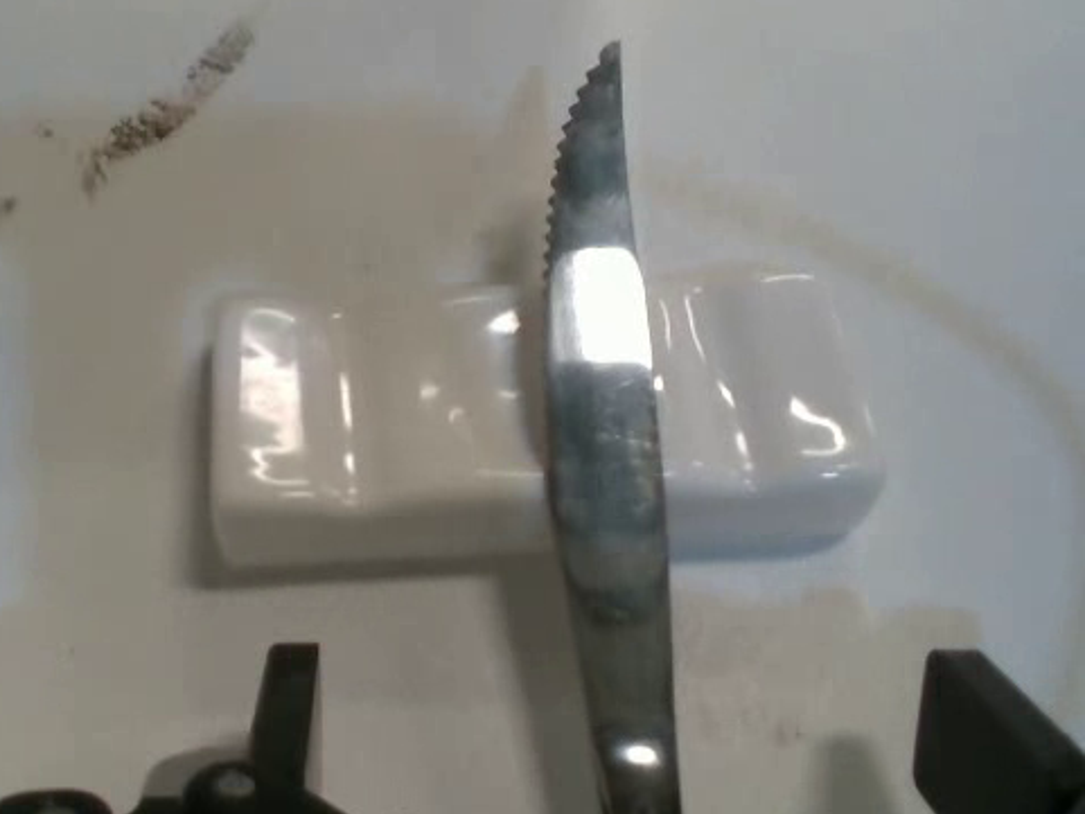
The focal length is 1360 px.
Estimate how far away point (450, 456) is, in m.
0.21
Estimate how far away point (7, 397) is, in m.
0.23
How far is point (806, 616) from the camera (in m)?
0.22
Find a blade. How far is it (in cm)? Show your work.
Location: (605, 472)
Edges: (548, 477), (661, 469)
Apparent span = sqrt((661 - 548)^2 + (477 - 469)^2) = 113 px
Actual span: about 1.7 cm
Distance from the camera = focal length * actual span / apparent span = 1360 * 1.7 / 113 = 20.5 cm
